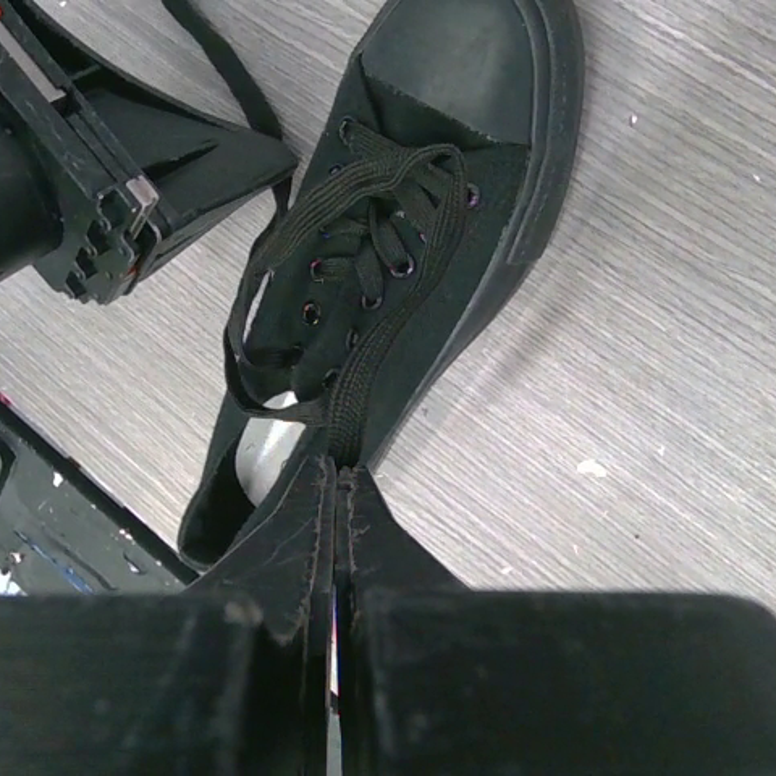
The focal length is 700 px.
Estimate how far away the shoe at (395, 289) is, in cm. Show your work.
Physical size ≈ 8.6 cm
Edge pixels: (271, 225), (478, 332)
Size in pixels = sqrt((478 - 271)^2 + (332 - 225)^2) = 233 px
Depth = focal length * physical size / size in pixels = 700 * 8.6 / 233 = 25.8 cm
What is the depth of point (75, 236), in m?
0.23
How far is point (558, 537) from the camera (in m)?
0.30
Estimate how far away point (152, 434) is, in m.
0.38
